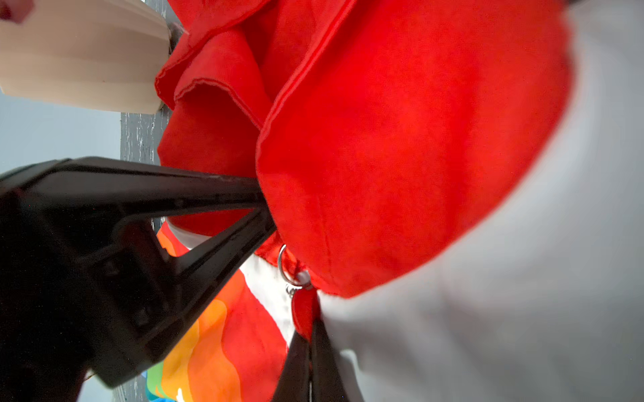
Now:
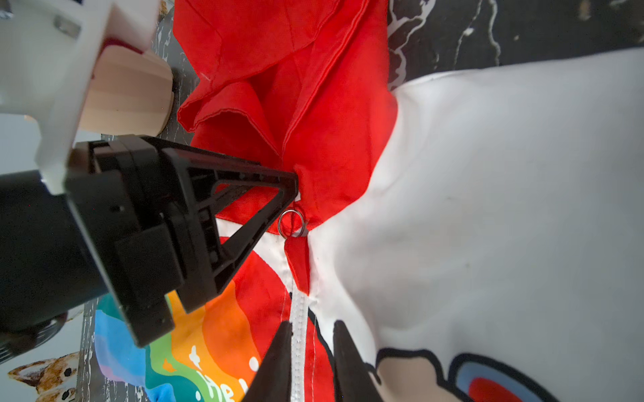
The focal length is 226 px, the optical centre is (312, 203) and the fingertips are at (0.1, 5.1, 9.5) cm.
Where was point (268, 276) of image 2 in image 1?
[262, 321]
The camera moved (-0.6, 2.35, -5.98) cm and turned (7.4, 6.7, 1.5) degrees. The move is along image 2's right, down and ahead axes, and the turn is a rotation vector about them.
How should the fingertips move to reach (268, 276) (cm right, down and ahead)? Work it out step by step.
Same point in image 1: (262, 321)
Lens distortion: small
Corrected for the turn = (262, 321) rotated by (-7.4, -6.7, -1.5) degrees = (232, 368)
Parallax in y = 368 − 276 = 92 px
Pixels from centre = 368 − 203 = 165 px
Depth = (focal length × move down − pixels from centre × move ahead) / parallax = (226 × 2.35 − 165 × (-5.98)) / 92 = (531.1 − (-986.7)) / 92 = 1517.8 / 92 = 16.5 cm
Right of the camera ≈ -3.2 cm
Down from the camera ≈ 5.0 cm
Offset = (right, down, depth) − fingertips = (-3.2, 5.0, 16.5) − (0.1, 5.1, 9.5) = (-3.3, -0.1, 7.0) cm
Between the fingers? no
